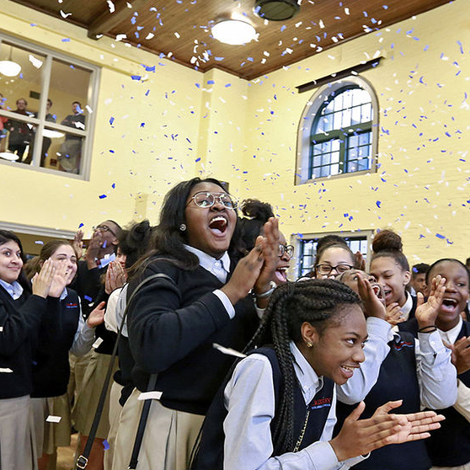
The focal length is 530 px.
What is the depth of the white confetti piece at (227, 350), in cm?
135.8
